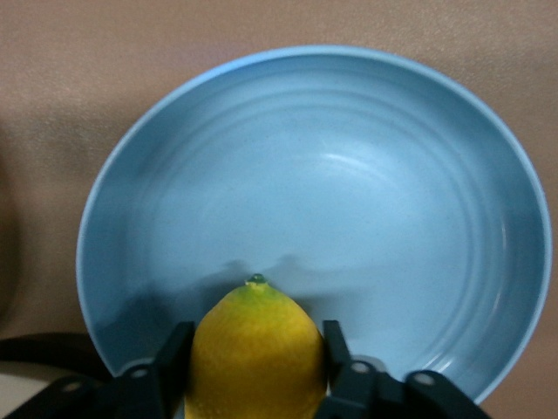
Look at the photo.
- How far is the spot at pixel column 322, row 230 away from the lemon at column 255, row 349? Write numbers in words.
- six centimetres
- Find the blue plate and give the pixel.
- column 366, row 201
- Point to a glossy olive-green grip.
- no glossy olive-green grip in view
- How far off is the spot at pixel column 326, row 130 from whoever took this picture? Write numbers in words.
- fourteen centimetres
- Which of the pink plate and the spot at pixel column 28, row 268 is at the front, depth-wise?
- not visible
